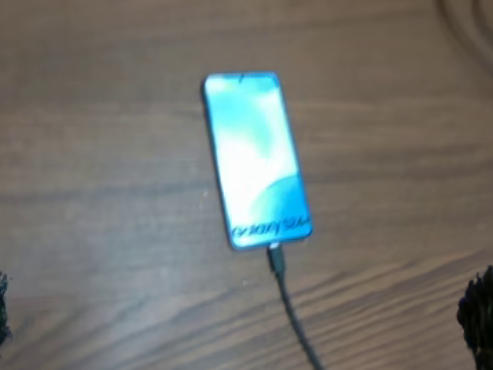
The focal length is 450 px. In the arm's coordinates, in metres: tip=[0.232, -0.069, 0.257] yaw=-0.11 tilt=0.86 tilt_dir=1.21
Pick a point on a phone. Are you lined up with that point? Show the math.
Phone: at (253, 141)
Spot straight below the gripper: (118, 309)
Offset right in the image ~ 0.106 m
Offset up in the image ~ 0.143 m
Image right, in the arm's axes = (cos(yaw), sin(yaw)) = (cos(-0.11), sin(-0.11)) = (0.994, -0.110)
Image up, in the arm's axes = (-sin(yaw), cos(yaw)) = (0.110, 0.994)
Move = offset right * image right + offset up * image up = 0.106 * (0.994, -0.110) + 0.143 * (0.110, 0.994) = (0.121, 0.130) m
Goal = tip + move = (0.232, -0.069) + (0.121, 0.130) = (0.353, 0.061) m
Distance to move = sqrt(0.121**2 + 0.130**2) = 0.178 m
Lined up (within 0.02 m)? 0.178 >= 0.02, so no
